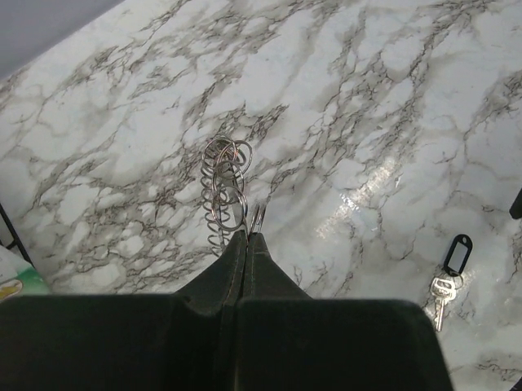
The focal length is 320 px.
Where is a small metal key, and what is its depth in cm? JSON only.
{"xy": [443, 289], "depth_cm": 33.0}
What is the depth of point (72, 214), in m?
0.392
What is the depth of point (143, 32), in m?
0.480
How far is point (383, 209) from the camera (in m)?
0.362
